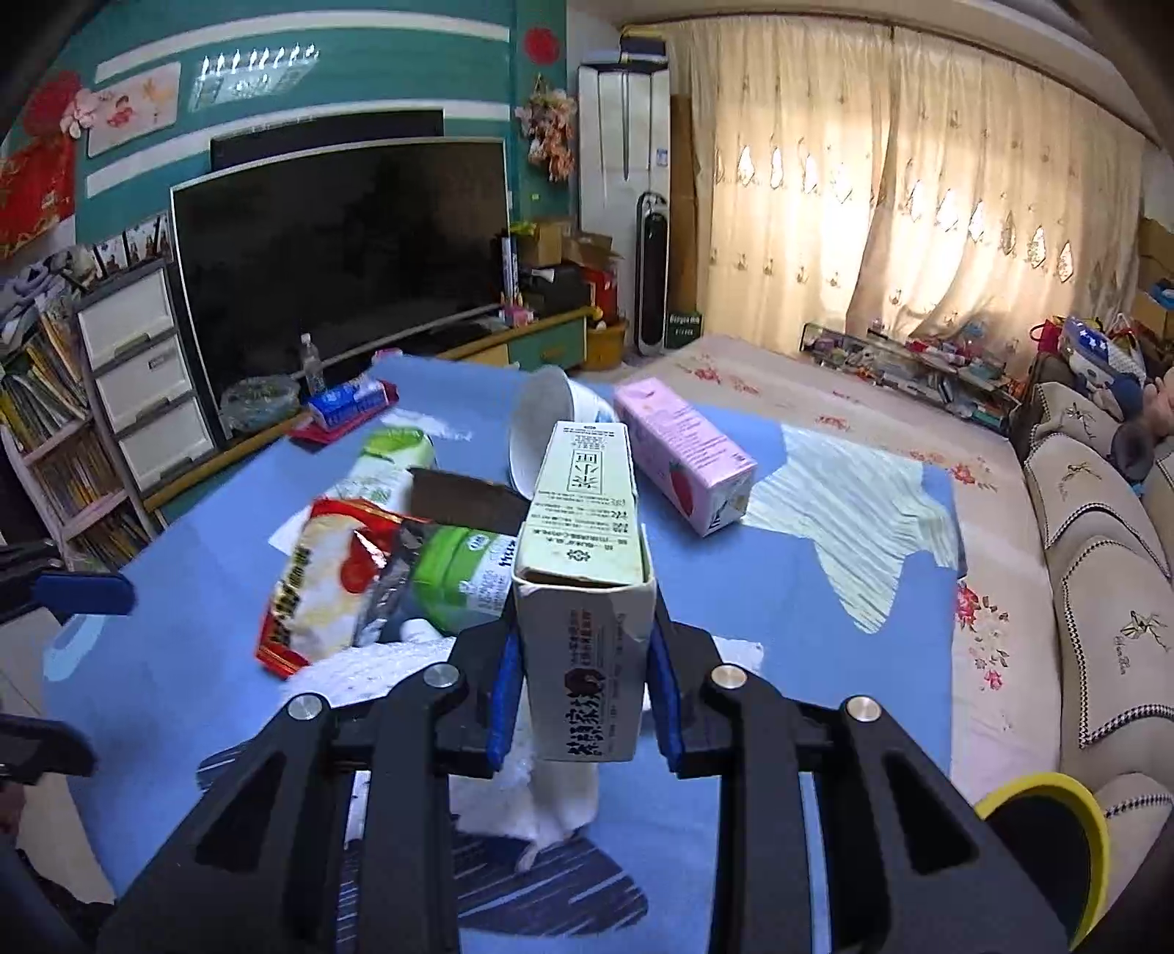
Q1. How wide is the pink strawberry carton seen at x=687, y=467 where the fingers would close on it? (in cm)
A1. The pink strawberry carton seen at x=687, y=467 is approximately 6.0 cm in width.

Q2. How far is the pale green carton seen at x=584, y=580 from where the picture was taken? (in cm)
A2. The pale green carton seen at x=584, y=580 has a depth from the camera of 8.7 cm.

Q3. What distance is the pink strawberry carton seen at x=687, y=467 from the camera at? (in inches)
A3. In this image, the depth of the pink strawberry carton seen at x=687, y=467 is roughly 10.9 in.

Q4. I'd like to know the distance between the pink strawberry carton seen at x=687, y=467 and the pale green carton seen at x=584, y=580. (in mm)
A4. In the real scene, the pink strawberry carton seen at x=687, y=467 and the pale green carton seen at x=584, y=580 are separated by 203 mm, point to point.

